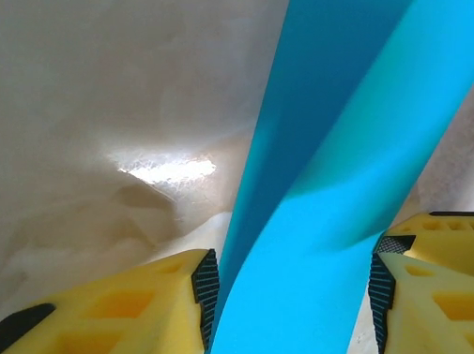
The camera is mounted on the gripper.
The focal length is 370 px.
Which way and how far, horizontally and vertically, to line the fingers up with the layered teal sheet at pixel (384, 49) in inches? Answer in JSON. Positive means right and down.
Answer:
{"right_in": 1, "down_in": -2}
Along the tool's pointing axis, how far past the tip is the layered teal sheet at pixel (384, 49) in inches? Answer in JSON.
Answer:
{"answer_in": 2}
